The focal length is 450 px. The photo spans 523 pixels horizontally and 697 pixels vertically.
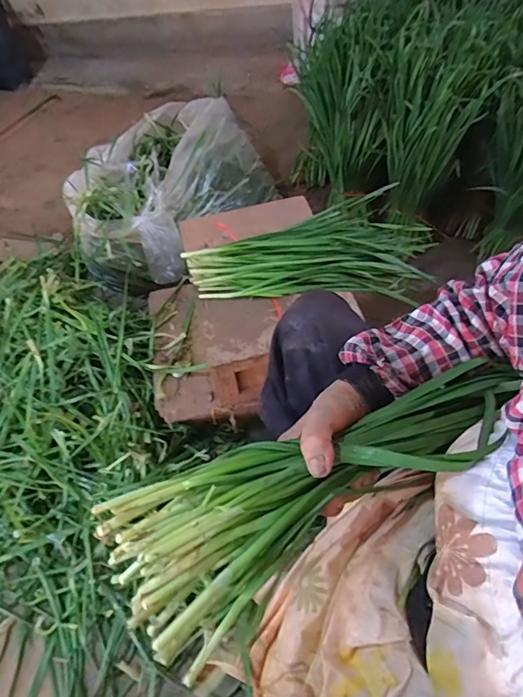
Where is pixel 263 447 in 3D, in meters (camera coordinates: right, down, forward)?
(0.001, 0.077, 0.348)

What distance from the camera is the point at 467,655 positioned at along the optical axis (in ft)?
0.874

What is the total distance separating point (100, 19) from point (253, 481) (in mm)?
2158

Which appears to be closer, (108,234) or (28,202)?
(108,234)

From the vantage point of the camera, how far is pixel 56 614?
2.439ft

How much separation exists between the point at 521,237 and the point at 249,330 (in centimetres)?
73.6

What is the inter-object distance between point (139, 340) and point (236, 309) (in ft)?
0.795

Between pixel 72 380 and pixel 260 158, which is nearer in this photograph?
pixel 72 380

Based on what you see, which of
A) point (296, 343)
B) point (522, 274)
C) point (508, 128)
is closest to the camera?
point (522, 274)

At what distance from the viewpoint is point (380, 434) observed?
36.6cm

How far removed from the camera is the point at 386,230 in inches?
32.95

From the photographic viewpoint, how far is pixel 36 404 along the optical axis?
0.820 metres

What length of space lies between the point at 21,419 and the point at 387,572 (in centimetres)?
70.7

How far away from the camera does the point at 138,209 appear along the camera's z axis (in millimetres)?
986

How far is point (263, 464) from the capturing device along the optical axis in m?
0.339

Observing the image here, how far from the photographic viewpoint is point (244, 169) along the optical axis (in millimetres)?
1138

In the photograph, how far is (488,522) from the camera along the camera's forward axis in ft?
0.938

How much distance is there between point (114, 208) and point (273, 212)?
0.340 m

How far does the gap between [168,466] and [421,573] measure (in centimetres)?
52.4

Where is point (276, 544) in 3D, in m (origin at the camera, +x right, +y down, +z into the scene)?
(0.011, 0.142, 0.324)

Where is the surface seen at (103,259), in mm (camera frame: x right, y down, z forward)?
(-342, -192, 964)

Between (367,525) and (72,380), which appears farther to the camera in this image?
(72,380)

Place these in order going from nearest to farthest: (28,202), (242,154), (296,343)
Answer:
(296,343) → (242,154) → (28,202)
